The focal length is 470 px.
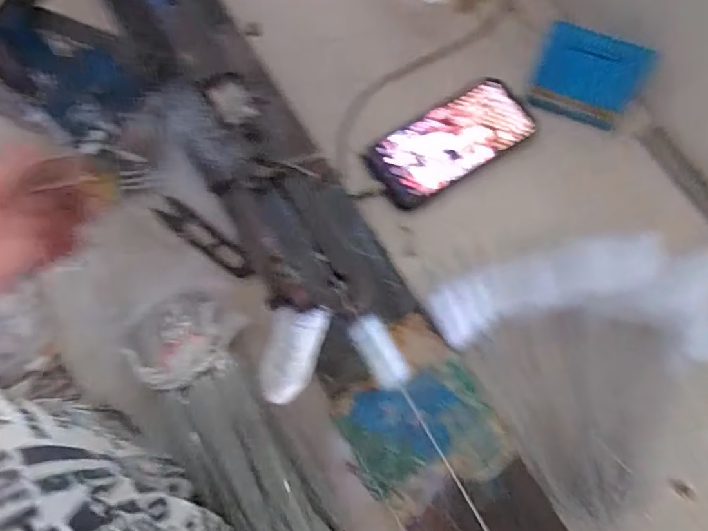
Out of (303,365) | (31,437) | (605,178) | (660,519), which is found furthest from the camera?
(605,178)

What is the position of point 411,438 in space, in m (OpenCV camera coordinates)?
(0.045, 0.131, 0.355)

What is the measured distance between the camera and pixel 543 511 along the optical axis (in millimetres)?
334

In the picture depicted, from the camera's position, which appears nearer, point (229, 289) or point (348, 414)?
point (348, 414)

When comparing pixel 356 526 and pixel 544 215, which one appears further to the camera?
pixel 544 215

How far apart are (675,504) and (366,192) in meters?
0.383

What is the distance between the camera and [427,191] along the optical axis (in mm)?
458

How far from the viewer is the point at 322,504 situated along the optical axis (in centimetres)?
36.9

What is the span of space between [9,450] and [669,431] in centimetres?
45.0

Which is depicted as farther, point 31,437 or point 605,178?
point 605,178

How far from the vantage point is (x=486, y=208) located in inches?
17.35

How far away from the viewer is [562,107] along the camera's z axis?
474mm

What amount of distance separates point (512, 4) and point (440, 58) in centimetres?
10.1

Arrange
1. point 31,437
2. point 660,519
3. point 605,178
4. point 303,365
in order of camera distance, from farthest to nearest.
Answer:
point 605,178 > point 660,519 > point 303,365 > point 31,437

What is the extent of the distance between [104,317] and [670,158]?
1.852 feet

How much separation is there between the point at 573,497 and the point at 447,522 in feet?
0.383

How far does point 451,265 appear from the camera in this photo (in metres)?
0.433

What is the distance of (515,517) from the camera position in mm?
328

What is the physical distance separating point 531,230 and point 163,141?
0.352 meters

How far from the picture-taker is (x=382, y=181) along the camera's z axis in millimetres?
467

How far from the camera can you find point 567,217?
0.419 meters

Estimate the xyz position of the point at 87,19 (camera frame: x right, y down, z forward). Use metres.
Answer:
(-0.249, -0.232, 0.471)

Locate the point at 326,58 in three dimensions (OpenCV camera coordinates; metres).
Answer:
(-0.029, -0.227, 0.522)
